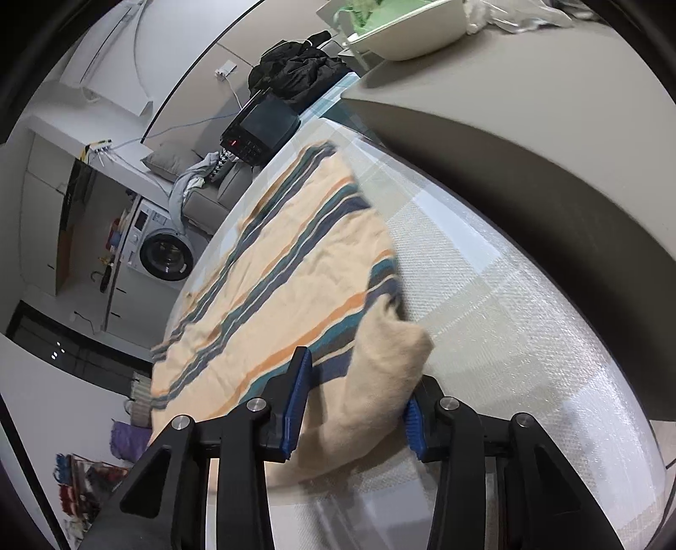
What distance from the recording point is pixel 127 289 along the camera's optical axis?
1.957 metres

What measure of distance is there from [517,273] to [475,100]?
9.4 centimetres

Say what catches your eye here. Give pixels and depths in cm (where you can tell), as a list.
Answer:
- washing machine [164,254]: 186.0 cm
- grey counter [528,105]: 7.3 cm
- white bowl [405,34]

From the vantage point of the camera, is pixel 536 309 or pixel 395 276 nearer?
pixel 536 309

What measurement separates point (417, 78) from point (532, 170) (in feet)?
0.436

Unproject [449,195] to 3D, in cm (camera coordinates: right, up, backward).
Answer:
(6.7, 6.3, -15.5)

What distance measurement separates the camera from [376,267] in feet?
0.515

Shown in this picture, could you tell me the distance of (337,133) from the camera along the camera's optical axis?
1.022ft

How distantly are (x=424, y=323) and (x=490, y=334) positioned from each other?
0.120 feet

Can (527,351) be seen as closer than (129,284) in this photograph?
Yes

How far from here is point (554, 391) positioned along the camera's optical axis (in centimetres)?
7.7

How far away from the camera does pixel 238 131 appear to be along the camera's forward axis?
0.767 meters

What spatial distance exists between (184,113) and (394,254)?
2.727 m

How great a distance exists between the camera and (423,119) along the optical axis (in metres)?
0.125

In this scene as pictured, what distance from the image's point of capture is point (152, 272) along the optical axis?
1.830 metres

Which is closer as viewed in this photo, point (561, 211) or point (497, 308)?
point (561, 211)

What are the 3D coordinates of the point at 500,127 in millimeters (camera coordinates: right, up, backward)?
(66, 71, -81)

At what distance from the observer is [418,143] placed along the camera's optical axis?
0.549ft
